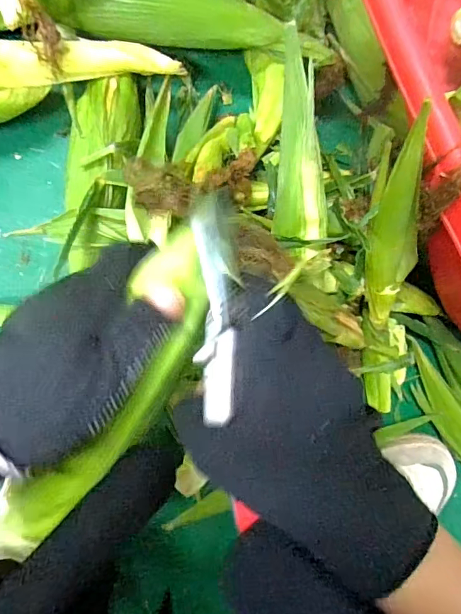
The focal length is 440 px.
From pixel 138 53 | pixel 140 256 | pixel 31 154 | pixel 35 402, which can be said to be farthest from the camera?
pixel 31 154

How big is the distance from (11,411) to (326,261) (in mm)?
265

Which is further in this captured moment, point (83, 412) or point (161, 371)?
point (161, 371)

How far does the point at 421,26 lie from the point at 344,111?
0.126m

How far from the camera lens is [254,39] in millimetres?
409

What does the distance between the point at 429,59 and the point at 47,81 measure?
338mm

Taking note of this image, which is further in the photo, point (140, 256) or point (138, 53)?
point (138, 53)

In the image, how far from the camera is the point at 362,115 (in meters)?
0.497

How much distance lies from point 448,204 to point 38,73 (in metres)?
0.361

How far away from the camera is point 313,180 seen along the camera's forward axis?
1.233ft

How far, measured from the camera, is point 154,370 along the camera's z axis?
231 mm

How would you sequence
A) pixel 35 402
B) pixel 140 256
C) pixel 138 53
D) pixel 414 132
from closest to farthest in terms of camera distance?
pixel 35 402 → pixel 140 256 → pixel 414 132 → pixel 138 53

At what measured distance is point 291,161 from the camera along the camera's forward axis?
37.9 centimetres

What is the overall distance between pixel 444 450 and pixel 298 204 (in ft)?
1.033

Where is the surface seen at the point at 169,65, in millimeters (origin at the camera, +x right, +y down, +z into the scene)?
(-59, -231, 422)

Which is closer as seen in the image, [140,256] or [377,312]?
[140,256]

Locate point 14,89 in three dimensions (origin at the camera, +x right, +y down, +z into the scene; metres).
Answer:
(-0.194, -0.196, 0.397)

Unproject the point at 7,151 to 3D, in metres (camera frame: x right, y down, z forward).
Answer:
(-0.235, -0.164, 0.465)

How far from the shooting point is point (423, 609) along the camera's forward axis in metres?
0.201

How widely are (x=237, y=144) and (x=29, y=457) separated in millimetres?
349

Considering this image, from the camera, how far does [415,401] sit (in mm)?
503

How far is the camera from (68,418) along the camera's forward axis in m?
0.199

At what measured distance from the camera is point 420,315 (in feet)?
1.618
